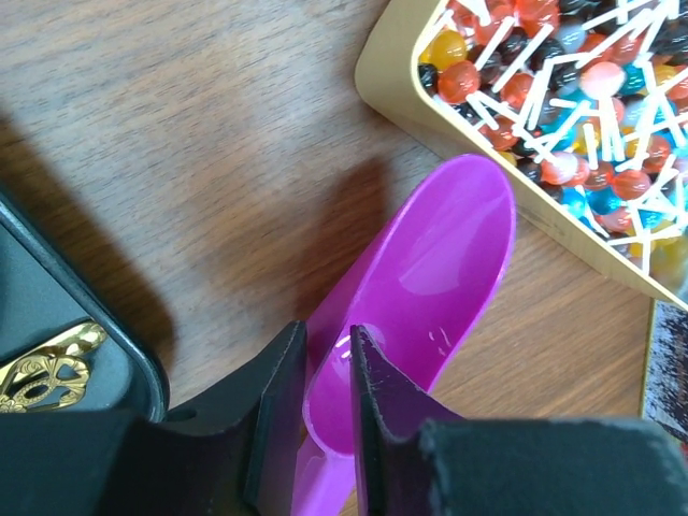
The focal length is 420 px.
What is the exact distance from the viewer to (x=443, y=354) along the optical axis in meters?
0.166

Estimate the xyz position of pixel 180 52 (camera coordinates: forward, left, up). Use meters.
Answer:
(0.138, 0.057, 0.070)

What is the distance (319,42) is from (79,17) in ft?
0.248

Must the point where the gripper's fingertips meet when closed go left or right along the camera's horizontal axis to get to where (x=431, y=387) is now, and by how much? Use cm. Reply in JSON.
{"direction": "right", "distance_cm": 4.0}

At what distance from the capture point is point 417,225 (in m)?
0.158

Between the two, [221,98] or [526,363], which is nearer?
[221,98]

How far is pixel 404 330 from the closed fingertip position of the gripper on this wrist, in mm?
41

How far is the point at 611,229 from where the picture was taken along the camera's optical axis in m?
0.204

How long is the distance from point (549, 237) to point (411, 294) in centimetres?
8.9

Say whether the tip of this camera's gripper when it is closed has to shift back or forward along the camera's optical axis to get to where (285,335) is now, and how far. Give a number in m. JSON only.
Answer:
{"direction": "back", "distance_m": 0.024}

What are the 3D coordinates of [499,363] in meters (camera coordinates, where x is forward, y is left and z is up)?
(0.232, -0.082, -0.057)

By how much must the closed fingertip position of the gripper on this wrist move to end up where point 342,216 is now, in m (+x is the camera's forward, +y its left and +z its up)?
(0.027, -0.005, 0.043)

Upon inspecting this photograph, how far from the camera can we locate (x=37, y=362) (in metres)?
0.148

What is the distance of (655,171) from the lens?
0.199m

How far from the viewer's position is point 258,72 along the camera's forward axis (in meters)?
0.147

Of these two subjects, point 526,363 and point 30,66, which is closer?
point 30,66

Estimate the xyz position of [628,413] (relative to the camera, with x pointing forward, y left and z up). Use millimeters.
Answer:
(286, -191, -105)

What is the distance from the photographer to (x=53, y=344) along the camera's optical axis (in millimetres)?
152

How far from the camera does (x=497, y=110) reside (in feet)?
0.515

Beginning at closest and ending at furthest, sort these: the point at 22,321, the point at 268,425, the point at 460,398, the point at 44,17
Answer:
the point at 268,425, the point at 44,17, the point at 22,321, the point at 460,398

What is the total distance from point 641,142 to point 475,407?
0.517ft

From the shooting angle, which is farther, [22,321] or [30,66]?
[22,321]

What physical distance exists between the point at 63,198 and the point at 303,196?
0.275 feet

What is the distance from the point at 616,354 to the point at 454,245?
0.561 ft

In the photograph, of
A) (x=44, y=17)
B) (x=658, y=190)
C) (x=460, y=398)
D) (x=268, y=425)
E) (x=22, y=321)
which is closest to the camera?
(x=268, y=425)

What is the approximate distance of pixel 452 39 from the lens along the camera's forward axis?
0.147m

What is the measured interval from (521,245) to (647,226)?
6.1 centimetres
